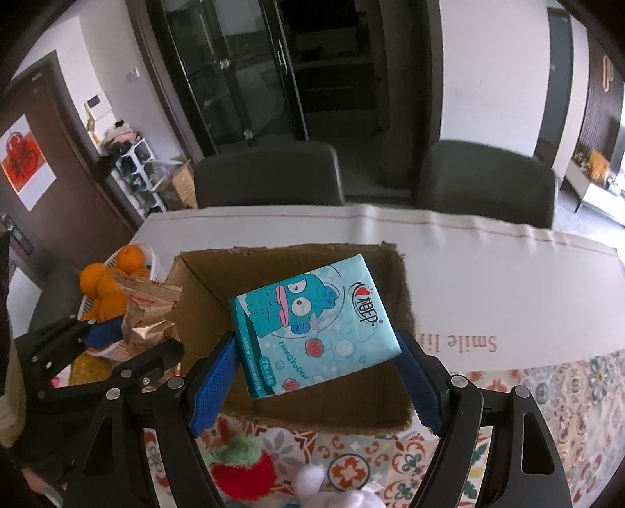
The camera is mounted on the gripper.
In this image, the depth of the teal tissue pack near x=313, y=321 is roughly 0.103m.
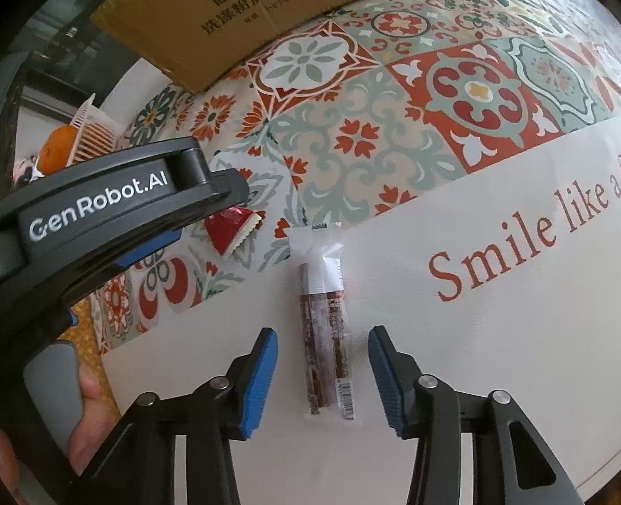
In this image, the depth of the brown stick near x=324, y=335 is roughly 0.118m.
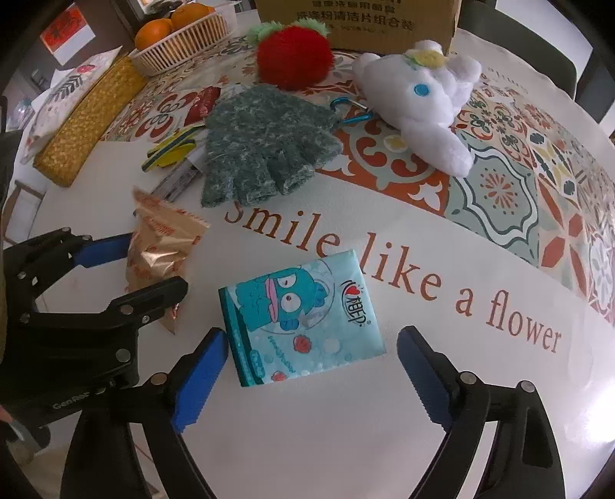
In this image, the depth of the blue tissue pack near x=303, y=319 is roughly 0.103m.
